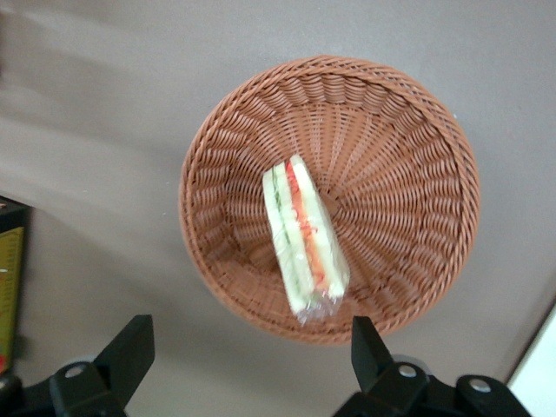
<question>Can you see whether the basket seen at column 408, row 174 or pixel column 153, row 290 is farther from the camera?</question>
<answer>pixel column 153, row 290</answer>
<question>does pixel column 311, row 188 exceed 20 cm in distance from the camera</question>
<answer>yep</answer>
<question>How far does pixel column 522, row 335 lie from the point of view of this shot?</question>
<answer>approximately 39.8 cm</answer>
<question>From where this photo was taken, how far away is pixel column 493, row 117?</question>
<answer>approximately 34.1 cm</answer>
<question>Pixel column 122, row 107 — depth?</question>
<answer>approximately 38.2 cm</answer>
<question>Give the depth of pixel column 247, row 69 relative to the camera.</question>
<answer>approximately 35.6 cm</answer>
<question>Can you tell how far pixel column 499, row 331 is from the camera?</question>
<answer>approximately 39.9 cm</answer>
